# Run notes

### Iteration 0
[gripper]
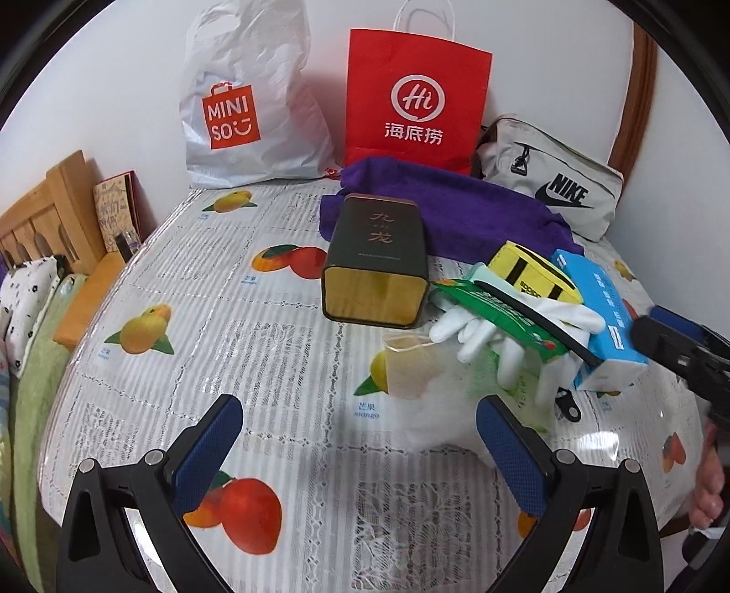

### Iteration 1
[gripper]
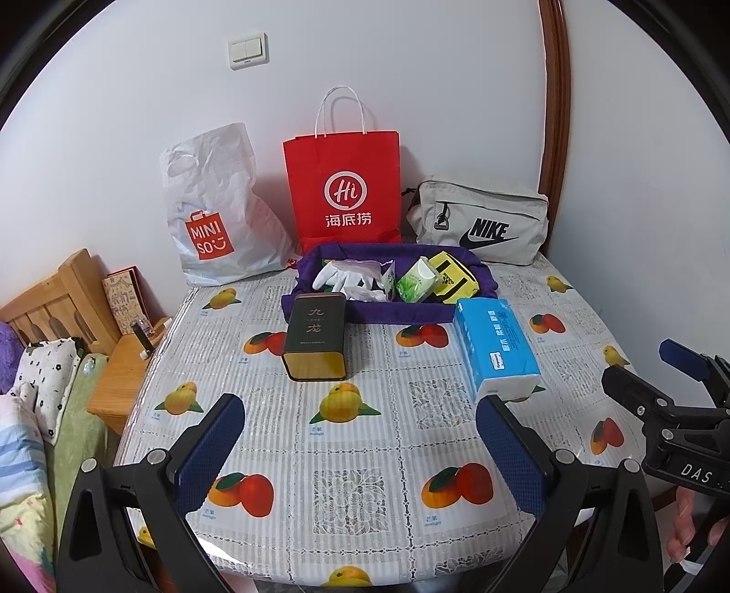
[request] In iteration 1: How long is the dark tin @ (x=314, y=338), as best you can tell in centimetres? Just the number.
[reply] 13.1
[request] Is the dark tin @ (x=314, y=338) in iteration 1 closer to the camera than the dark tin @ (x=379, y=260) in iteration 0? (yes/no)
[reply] No.
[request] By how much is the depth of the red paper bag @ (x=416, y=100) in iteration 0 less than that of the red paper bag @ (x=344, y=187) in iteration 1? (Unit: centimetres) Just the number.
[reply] 17.9
